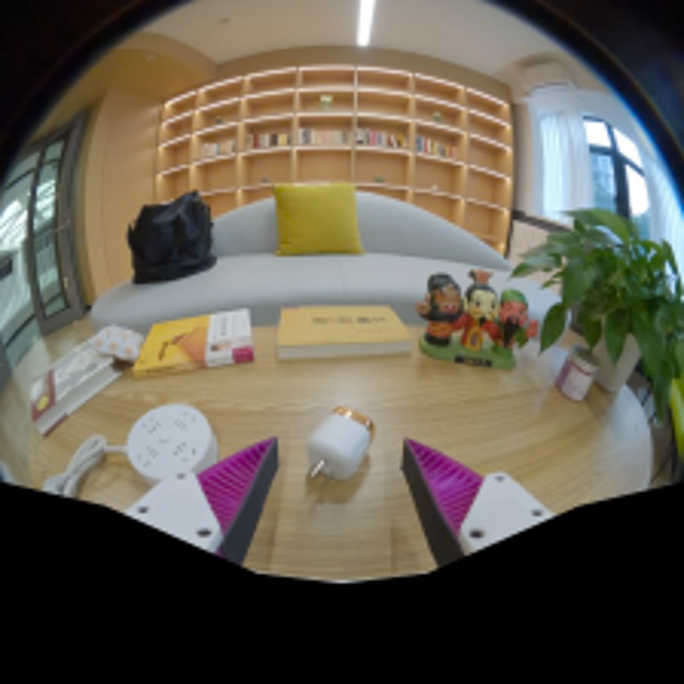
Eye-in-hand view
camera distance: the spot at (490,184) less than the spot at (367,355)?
Nope
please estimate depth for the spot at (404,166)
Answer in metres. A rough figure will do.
Around 2.2 metres
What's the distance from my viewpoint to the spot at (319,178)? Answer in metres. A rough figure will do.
Around 2.3 metres
